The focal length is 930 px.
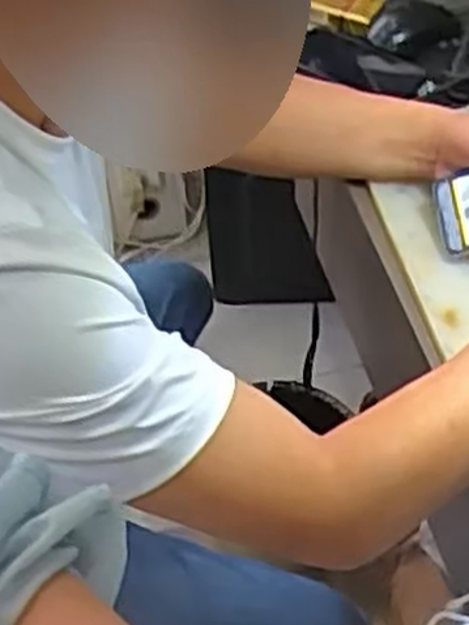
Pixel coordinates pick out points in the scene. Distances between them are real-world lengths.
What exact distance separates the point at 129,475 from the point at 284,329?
1.226m

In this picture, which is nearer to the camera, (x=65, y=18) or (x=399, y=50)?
(x=65, y=18)

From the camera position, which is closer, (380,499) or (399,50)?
(380,499)

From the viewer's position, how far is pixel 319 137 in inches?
34.61

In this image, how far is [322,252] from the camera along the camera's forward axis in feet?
3.556

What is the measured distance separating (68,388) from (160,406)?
56 mm

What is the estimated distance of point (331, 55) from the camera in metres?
1.087

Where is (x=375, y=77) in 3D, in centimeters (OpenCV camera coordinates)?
(15.5, -25.4, 106.6)

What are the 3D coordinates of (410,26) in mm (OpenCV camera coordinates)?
(190, -303, 1052)

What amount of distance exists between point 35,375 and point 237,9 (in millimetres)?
390

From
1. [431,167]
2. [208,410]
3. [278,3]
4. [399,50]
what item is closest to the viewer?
[208,410]

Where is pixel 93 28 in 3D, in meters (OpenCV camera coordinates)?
(-0.130, -0.259, 0.908)

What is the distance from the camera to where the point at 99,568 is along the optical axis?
0.403m

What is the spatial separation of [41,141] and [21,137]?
0.029m

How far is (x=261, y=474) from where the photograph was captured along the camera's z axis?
1.975ft

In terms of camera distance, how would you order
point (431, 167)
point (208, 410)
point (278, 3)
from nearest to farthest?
point (208, 410), point (278, 3), point (431, 167)

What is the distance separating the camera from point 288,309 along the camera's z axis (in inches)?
70.75

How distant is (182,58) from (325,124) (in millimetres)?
141

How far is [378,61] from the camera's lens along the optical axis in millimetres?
1063

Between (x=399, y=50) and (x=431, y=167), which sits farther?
(x=399, y=50)

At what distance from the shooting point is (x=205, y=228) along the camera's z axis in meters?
1.897

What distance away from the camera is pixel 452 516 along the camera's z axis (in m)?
0.886

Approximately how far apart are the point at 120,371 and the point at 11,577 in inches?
9.01
